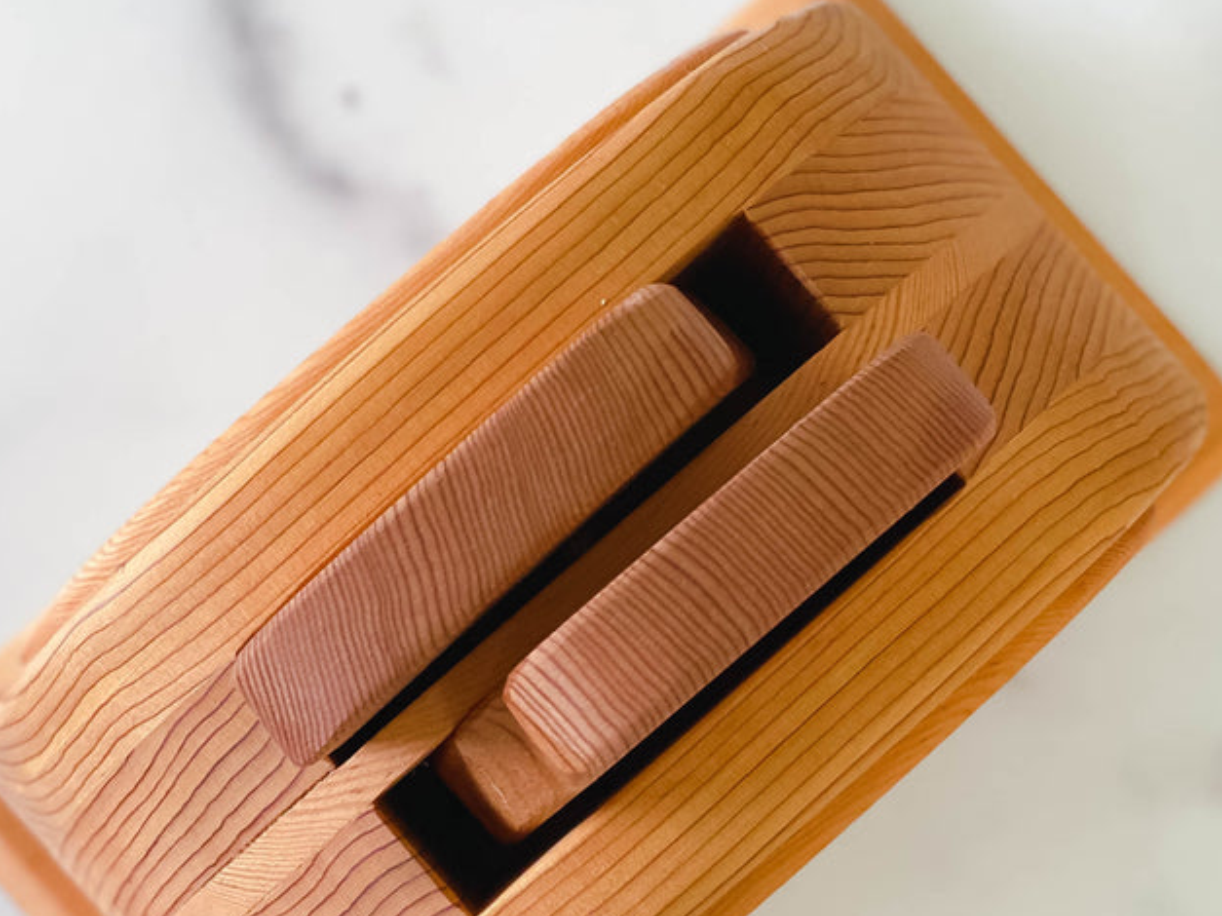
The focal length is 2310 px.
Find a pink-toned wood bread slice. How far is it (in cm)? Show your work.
Position in the image: (720, 583)
Endpoints: (466, 801), (961, 373)
Size in the image = √((961 - 466)² + (801 - 373)²) = 654 px
Physical size ≈ 10.0 cm
Depth = focal length · physical size / size in the image = 2310 · 10.0 / 654 = 35.3 cm
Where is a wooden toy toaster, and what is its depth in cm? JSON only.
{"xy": [573, 597], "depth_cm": 38.0}
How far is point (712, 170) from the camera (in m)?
0.385
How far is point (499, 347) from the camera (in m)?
0.380
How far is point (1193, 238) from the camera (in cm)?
51.2
